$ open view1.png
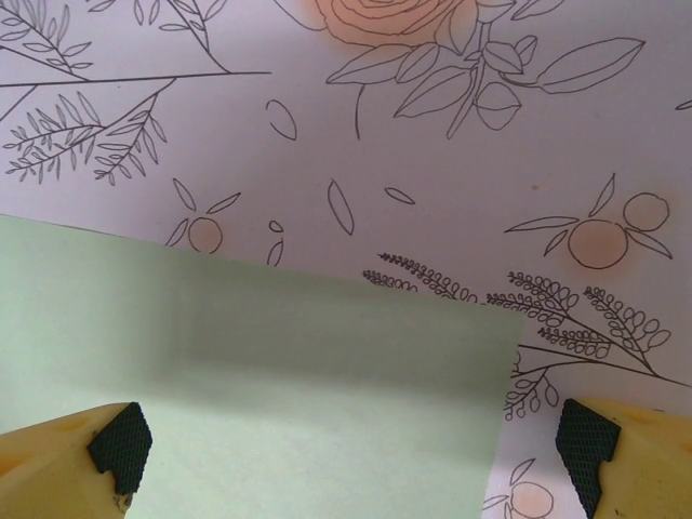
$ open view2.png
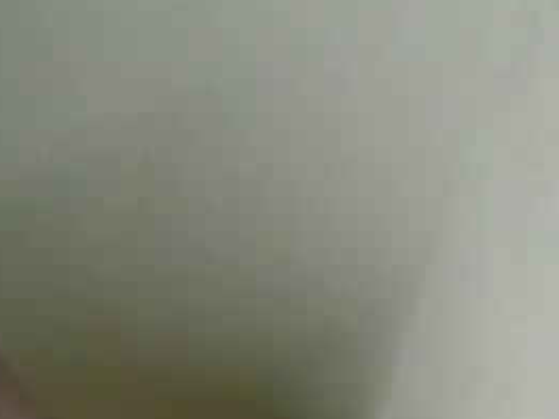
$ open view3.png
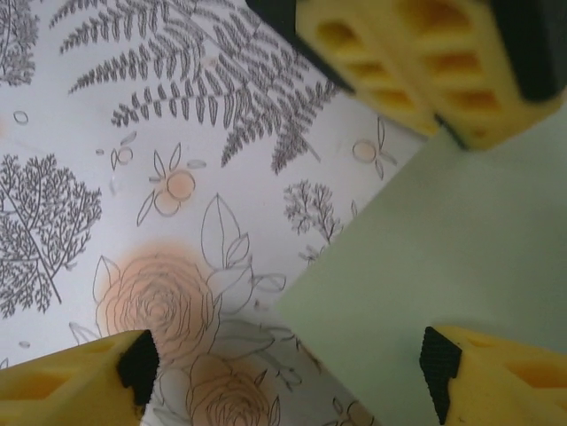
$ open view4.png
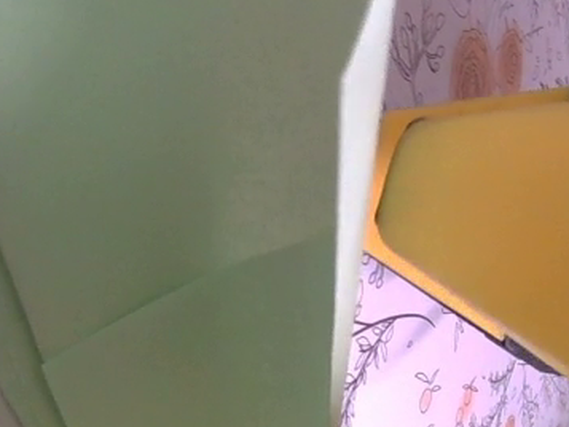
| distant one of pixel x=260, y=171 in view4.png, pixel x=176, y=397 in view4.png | pixel x=176, y=397 in view4.png |
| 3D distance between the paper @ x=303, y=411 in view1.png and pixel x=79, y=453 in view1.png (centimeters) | 4.8 |
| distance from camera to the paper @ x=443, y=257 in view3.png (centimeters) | 11.4 |
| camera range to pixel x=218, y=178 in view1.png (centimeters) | 10.2 |
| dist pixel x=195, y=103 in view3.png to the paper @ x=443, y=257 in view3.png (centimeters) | 10.4 |
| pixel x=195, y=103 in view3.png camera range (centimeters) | 12.9 |
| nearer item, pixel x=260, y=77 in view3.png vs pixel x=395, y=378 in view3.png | pixel x=395, y=378 in view3.png |
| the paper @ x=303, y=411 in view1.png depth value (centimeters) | 10.5 |
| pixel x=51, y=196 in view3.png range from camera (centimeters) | 12.6 |
